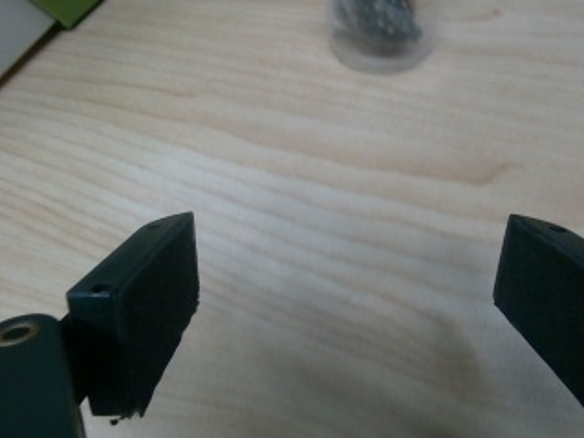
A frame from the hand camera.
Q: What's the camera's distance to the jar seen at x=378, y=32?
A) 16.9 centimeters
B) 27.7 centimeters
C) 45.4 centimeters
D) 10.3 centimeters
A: A
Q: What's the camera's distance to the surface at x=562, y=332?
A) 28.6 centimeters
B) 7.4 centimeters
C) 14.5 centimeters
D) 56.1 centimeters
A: B
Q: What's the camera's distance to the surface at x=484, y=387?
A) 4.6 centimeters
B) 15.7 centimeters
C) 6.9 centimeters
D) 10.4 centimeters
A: D
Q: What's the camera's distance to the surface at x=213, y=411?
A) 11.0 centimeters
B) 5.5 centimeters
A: A
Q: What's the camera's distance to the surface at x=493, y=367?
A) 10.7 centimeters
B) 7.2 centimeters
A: A
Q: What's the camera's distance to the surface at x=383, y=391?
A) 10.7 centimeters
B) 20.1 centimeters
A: A
